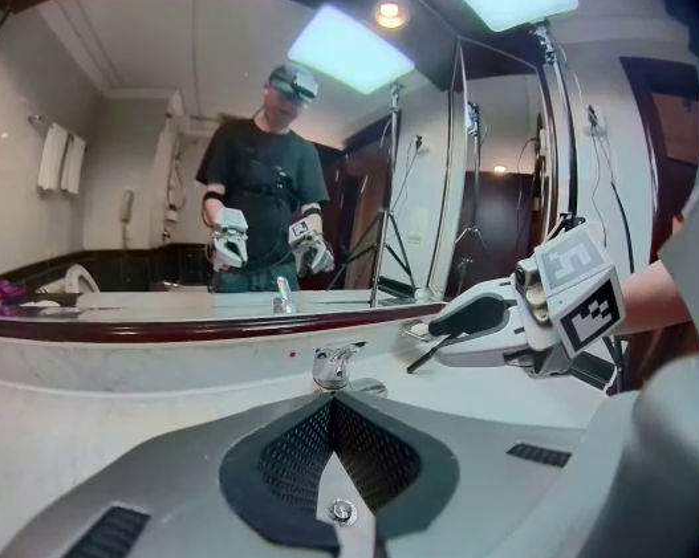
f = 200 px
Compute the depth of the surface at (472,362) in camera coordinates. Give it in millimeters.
About 180 mm from the camera.
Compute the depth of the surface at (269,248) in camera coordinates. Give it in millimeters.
About 809 mm from the camera.
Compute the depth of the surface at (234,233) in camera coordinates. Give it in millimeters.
About 509 mm from the camera.
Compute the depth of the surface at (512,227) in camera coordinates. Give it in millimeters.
About 713 mm from the camera.
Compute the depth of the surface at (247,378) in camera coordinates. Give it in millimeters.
About 300 mm from the camera.
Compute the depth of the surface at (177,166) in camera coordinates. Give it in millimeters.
About 1331 mm from the camera.
